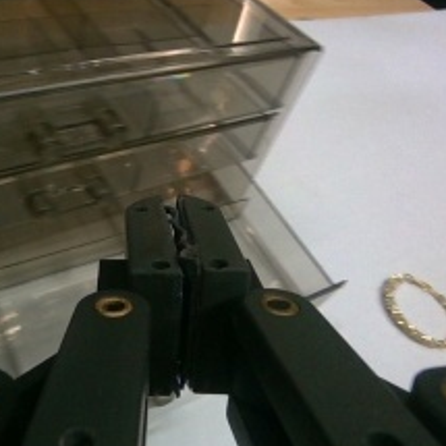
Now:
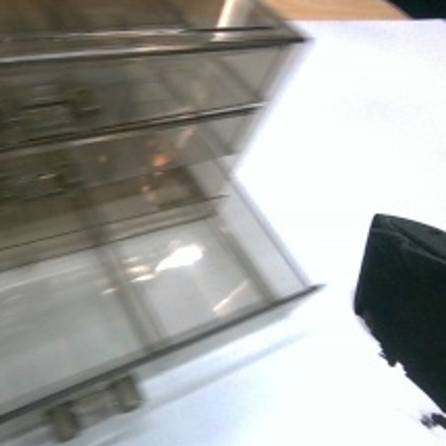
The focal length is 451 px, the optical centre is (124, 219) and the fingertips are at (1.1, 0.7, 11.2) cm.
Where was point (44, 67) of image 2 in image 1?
[75, 91]
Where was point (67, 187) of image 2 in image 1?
[99, 197]
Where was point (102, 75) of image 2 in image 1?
[128, 92]
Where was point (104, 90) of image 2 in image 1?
[130, 107]
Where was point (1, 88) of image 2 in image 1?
[35, 111]
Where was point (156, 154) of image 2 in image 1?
[181, 160]
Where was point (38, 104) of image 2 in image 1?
[70, 125]
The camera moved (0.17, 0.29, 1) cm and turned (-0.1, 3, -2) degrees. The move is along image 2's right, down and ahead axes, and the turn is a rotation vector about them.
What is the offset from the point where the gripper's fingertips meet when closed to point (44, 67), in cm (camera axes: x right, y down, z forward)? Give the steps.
Same point in image 1: (75, 91)
Lens distortion: small
Without the rotation = (75, 91) rotated by (0.1, -3, 2) degrees = (55, 87)
Shift in y = 87 − 67 = 20 px
Pixels from centre = 87 − 219 = -132 px
Depth = (focal length × move down − pixels from centre × move ahead) ÷ shift = (451 × 0.29 − (-132) × 1) ÷ 20 = (130.79 − (-132)) ÷ 20 = 262.79 ÷ 20 = 13.1 cm
Right of the camera = (x − centre x) × depth ÷ focal length = (44 − 124) × 13.1 ÷ 451 = -2.3 cm
Down from the camera = (y − centre y) × depth ÷ focal length = (67 − 219) × 13.1 ÷ 451 = -4.4 cm
From the fingertips = (right, down, depth) − fingertips = (-2.3, -4.4, 13.1) − (1.1, 0.7, 11.2) = (-3.4, -5.1, 1.9) cm
Is that point where the fingertips would close? no
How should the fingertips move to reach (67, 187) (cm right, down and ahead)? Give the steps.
Same point in image 1: (99, 197)
Lens distortion: small
Without the rotation = (99, 197) rotated by (0.1, -3, 2) degrees = (76, 195)
Shift in x = 76 − 67 = 9 px, too small to triangulate
Depth ≈ 18.3 cm
Right of the camera = (x − centre x) × depth ÷ focal length = (67 − 124) × 18.3 ÷ 451 = -2.3 cm
Down from the camera = (y − centre y) × depth ÷ focal length = (187 − 219) × 18.3 ÷ 451 = -1.3 cm
From the fingertips = (right, down, depth) − fingertips = (-2.3, -1.3, 18.3) − (1.1, 0.7, 11.2) = (-3.4, -2.0, 7.1) cm
Is that point where the fingertips would close? no
